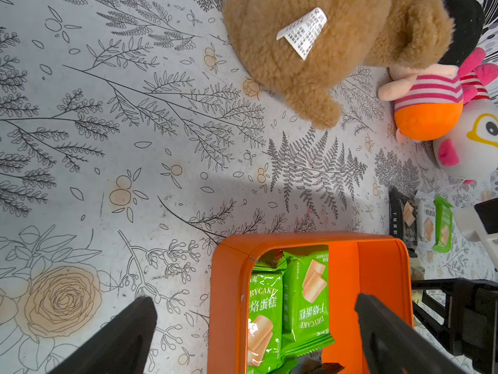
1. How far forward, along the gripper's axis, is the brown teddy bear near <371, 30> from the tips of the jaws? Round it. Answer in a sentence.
Along the gripper's pointing direction, the brown teddy bear near <371, 30> lies ahead of the fingertips by 12 cm.
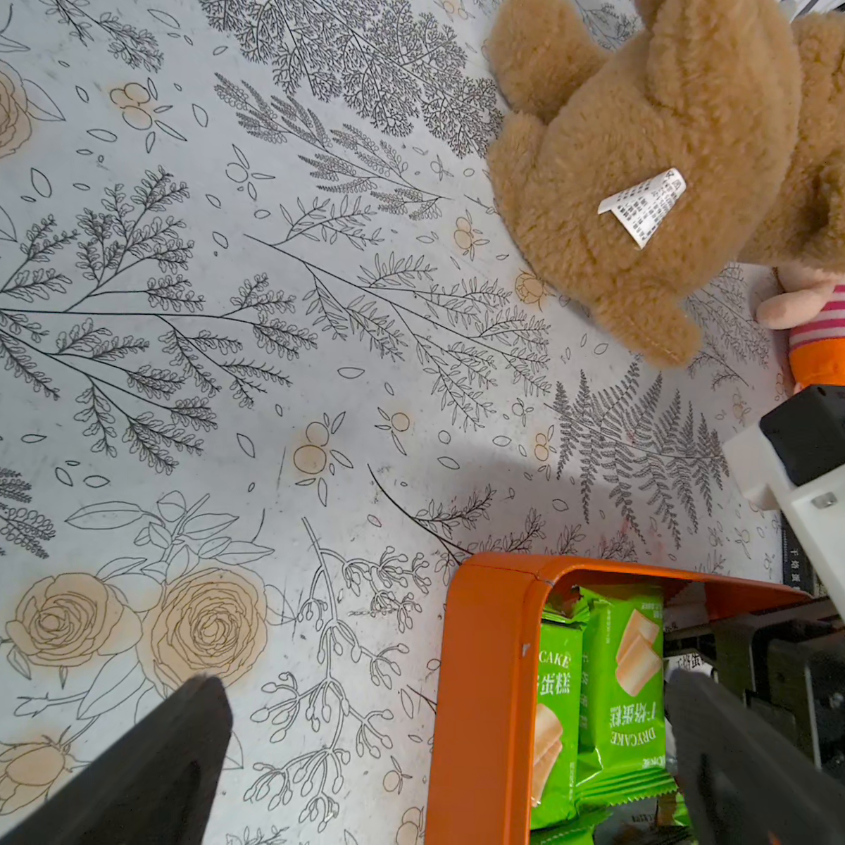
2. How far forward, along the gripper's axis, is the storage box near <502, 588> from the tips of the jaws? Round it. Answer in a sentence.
Along the gripper's pointing direction, the storage box near <502, 588> lies ahead of the fingertips by 7 cm.
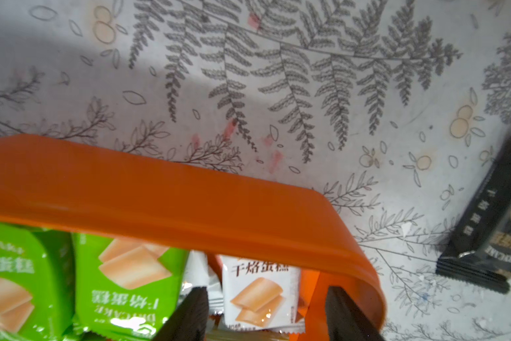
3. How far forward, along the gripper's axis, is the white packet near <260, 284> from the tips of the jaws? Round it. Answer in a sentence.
Along the gripper's pointing direction, the white packet near <260, 284> lies ahead of the fingertips by 2 cm.
